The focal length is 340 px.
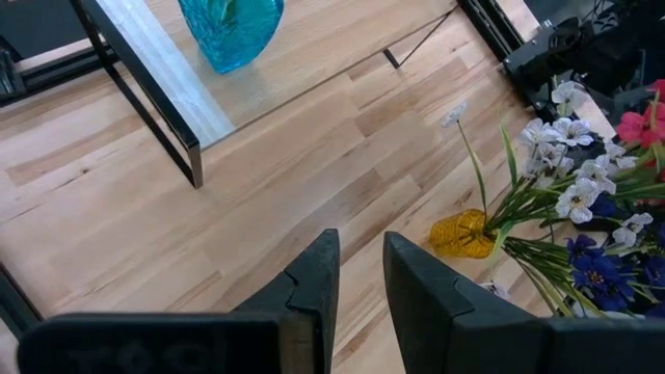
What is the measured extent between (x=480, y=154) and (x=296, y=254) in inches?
15.29

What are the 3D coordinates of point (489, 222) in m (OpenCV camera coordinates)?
(0.208, 0.045, 0.450)

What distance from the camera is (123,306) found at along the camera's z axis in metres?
0.391

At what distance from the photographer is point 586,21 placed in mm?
561

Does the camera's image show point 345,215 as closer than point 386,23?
No

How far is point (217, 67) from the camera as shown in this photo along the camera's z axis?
12.95 inches

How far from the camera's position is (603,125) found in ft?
2.418

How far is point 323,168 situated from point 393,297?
1.386ft

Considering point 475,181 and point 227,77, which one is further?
point 475,181

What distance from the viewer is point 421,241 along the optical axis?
540 mm

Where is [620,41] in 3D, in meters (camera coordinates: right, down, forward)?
(0.455, -0.236, 0.530)

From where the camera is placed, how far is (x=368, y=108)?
56.2 cm

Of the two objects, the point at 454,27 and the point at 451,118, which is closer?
the point at 451,118

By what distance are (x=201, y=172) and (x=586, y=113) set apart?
793 mm

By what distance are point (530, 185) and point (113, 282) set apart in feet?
1.612

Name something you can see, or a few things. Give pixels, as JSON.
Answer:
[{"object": "yellow glass vase", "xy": [463, 234]}, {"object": "blue glass vase", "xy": [231, 30]}]

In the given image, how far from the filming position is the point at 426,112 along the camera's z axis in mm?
600

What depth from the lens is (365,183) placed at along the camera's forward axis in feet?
1.741
